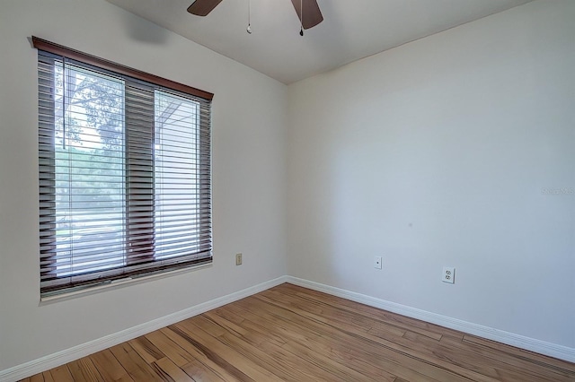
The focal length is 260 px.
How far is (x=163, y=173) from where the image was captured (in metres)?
2.13

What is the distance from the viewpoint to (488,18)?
6.33 feet

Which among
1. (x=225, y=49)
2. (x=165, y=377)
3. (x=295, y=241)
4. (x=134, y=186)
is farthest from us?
(x=295, y=241)

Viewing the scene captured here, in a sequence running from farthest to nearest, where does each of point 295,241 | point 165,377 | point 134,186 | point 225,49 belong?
point 295,241 > point 225,49 > point 134,186 > point 165,377

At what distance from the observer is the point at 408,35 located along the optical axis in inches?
85.7

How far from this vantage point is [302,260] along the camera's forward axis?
10.1 ft

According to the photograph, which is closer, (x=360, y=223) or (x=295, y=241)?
(x=360, y=223)

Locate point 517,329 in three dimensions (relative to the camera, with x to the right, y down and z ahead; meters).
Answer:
(1.63, 0.98, 1.85)

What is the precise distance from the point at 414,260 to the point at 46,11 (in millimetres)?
3153

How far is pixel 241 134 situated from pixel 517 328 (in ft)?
8.98

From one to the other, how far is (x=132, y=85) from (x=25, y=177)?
0.91 meters

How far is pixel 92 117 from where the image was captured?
5.83ft

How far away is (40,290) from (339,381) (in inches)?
72.8

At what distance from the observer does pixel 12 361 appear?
4.82ft

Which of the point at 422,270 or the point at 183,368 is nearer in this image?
the point at 183,368

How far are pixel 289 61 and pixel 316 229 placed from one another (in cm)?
179

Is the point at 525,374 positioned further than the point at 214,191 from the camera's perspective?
No

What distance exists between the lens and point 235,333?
6.64 feet

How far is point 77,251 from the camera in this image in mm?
1703

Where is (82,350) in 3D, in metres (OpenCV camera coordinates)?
(-1.33, 1.03, 1.70)

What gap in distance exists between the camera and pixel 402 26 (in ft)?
6.75

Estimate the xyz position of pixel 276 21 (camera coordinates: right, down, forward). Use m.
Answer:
(-0.09, -1.31, 2.02)

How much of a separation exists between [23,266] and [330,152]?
8.29 ft
